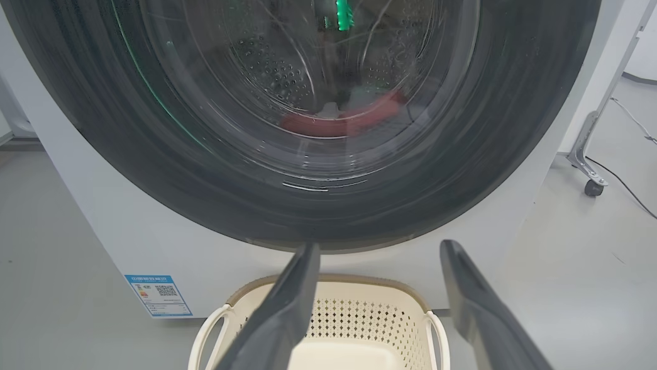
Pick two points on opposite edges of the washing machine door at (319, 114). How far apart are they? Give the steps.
Physical size ≈ 42.6 cm
Edge pixels: (65, 114), (557, 114)
Size in the image = 557 - 65 = 492 px
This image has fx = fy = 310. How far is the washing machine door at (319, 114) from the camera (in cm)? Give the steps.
Depth = focal length * physical size / size in the image = 310 * 42.6 / 492 = 26.8 cm
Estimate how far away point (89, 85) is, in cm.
24.1
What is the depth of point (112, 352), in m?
0.397
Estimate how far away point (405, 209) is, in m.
0.362
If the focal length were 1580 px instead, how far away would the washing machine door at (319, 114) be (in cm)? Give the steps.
Depth = focal length * physical size / size in the image = 1580 * 42.6 / 492 = 136.8 cm
